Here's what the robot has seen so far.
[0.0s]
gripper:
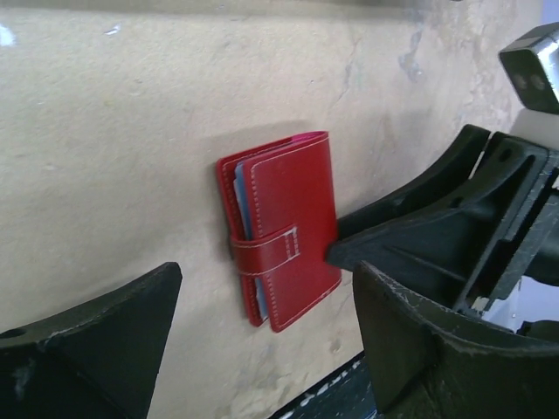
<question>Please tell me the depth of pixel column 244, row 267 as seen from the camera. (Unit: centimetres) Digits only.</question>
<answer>17.9</answer>
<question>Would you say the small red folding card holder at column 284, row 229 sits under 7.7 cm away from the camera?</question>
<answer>No.</answer>
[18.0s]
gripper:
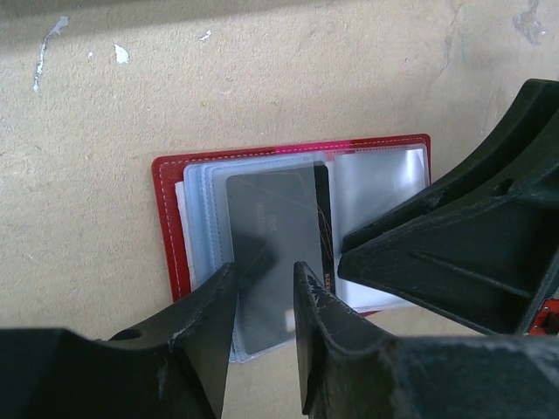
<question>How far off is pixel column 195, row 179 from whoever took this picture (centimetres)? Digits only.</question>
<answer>14.3</answer>
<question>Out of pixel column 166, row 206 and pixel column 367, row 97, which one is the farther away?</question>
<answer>pixel column 367, row 97</answer>
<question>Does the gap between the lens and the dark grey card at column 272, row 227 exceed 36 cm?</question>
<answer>No.</answer>
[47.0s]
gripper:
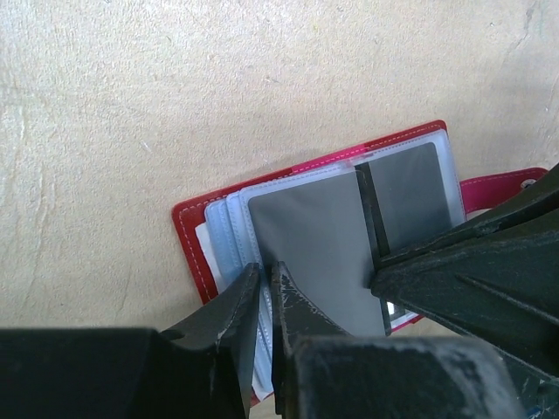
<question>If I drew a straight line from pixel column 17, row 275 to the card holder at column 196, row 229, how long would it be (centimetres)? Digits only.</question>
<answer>6.6</answer>
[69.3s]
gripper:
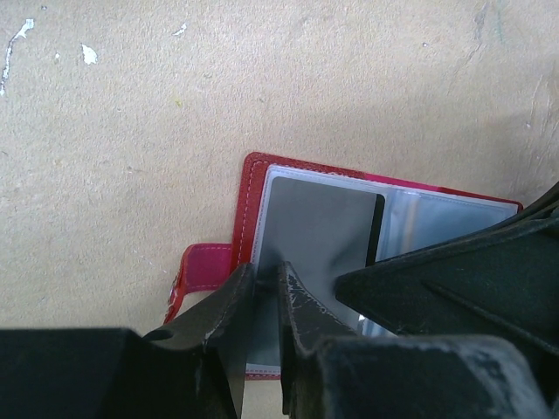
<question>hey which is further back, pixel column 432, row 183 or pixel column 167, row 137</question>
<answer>pixel column 432, row 183</answer>
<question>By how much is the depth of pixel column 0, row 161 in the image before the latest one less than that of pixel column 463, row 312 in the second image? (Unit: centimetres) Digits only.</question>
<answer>3.4</answer>
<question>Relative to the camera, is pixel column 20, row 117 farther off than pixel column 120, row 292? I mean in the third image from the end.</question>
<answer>No.</answer>
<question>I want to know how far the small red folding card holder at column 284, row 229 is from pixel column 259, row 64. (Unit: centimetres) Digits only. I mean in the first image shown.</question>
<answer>9.2</answer>
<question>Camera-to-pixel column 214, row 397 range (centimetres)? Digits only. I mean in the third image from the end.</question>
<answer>8.9</answer>
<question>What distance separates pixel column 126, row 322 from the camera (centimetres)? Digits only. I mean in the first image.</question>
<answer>9.4</answer>
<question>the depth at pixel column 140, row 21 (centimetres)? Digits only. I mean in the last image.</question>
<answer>13.4</answer>
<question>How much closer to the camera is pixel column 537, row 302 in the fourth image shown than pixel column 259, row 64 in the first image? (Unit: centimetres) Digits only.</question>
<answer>7.6</answer>
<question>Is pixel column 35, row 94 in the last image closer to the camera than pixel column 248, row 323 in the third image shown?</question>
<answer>No.</answer>
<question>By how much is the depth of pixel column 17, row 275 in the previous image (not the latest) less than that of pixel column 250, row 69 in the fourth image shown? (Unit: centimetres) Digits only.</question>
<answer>2.5</answer>
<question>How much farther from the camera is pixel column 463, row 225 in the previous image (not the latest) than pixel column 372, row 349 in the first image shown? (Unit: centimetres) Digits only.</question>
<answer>3.5</answer>
